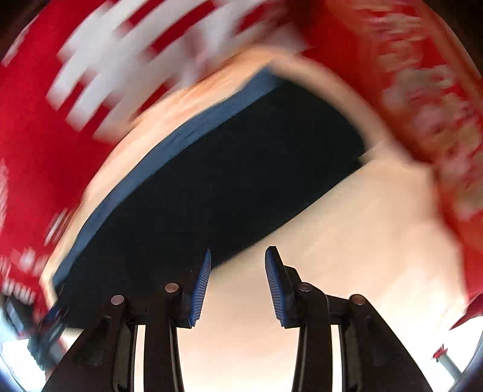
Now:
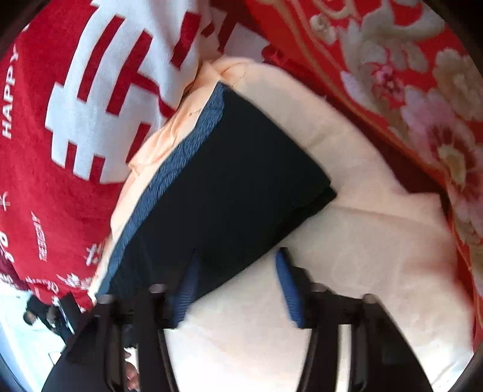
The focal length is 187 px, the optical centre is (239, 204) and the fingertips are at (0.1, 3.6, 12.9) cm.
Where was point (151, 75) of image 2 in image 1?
[205, 34]
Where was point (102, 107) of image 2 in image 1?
[137, 49]
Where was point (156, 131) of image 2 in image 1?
[181, 90]
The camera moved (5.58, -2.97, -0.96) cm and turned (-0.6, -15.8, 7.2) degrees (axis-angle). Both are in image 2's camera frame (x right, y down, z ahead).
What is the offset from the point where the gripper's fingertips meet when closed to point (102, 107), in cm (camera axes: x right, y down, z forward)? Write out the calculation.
Match in image 1: (137, 49)
Lens distortion: too large to triangulate
Depth ~ 17.0 cm
Right of the camera ~ -17.9 cm
Down from the camera ~ -12.8 cm
From the fingertips = (right, down, depth) - fingertips = (-17.9, -12.8, 17.0) - (0.1, 3.6, 12.9) = (-18.0, -16.4, 4.1) cm
Would closing now pinch that exact spot? no
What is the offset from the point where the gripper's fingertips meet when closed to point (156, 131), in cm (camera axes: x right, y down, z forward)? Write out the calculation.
Match in image 1: (181, 90)
Lens distortion: too large to triangulate
Depth ~ 23.5 cm
Right of the camera ~ -11.9 cm
Down from the camera ~ -10.5 cm
From the fingertips = (right, down, depth) - fingertips = (-11.9, -10.5, 23.5) - (0.1, 3.6, 12.9) = (-12.0, -14.1, 10.6) cm
Would closing now pinch that exact spot? no
